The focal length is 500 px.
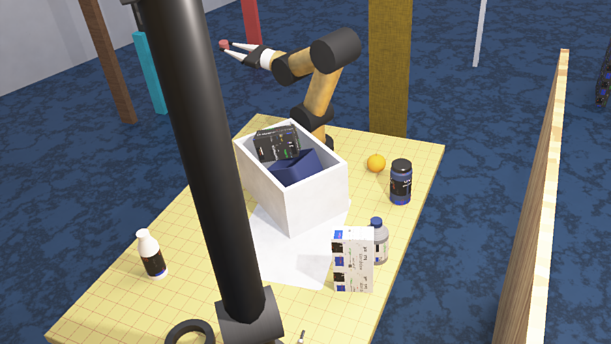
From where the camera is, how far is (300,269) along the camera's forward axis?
4.190ft

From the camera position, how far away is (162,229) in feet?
4.725

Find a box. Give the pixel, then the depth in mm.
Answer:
[277, 143], 1406 mm

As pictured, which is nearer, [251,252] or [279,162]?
[251,252]

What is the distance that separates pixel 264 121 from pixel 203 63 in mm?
1241

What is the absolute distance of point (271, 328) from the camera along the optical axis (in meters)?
0.908

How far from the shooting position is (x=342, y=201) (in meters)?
1.405

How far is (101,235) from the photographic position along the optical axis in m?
2.508

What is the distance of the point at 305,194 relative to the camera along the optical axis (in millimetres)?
1311

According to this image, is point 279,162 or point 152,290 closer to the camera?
point 152,290

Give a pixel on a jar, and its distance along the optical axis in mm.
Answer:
[400, 181], 1378 mm

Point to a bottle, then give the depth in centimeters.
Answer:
(380,241), 121.3 centimeters

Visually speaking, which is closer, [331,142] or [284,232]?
[284,232]

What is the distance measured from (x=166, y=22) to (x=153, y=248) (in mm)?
768

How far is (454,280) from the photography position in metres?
2.097

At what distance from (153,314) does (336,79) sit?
802 mm

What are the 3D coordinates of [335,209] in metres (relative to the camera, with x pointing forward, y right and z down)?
(1.406, 0.084, 0.107)

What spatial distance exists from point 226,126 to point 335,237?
48.5cm

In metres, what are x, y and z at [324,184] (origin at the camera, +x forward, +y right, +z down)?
(1.330, 0.050, 0.034)

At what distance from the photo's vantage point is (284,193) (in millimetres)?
1265
